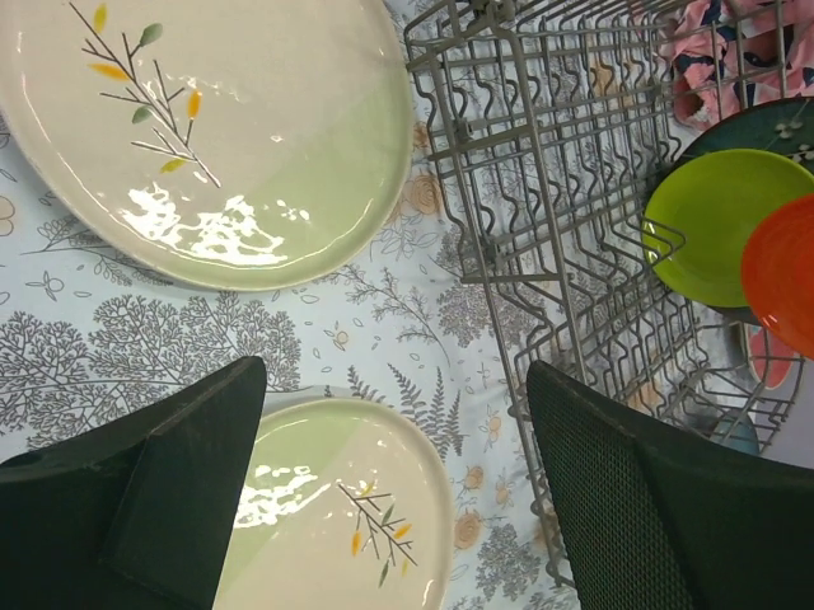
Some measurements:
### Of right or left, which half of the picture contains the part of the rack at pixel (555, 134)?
right

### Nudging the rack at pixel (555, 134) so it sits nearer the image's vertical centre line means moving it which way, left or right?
left

